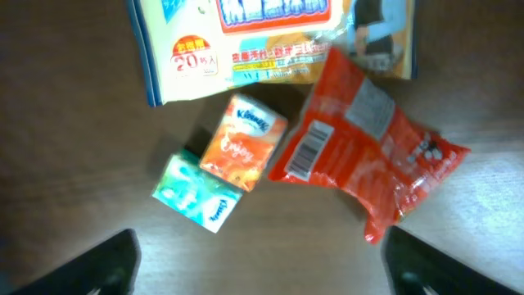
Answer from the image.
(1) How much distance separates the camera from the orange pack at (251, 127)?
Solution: 9.0 in
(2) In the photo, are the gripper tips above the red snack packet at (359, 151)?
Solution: no
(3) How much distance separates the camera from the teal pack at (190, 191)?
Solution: 9.9 in
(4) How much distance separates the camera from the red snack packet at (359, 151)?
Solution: 8.2 in
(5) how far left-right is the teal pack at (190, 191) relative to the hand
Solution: left: 2.7 in
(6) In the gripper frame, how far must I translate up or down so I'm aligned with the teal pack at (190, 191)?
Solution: down: 3.0 in
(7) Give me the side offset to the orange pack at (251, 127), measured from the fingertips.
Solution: left: 0.4 in
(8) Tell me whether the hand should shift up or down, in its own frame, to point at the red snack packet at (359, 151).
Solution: down
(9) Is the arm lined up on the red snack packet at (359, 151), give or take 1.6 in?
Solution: no
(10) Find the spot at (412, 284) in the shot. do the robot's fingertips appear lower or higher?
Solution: higher
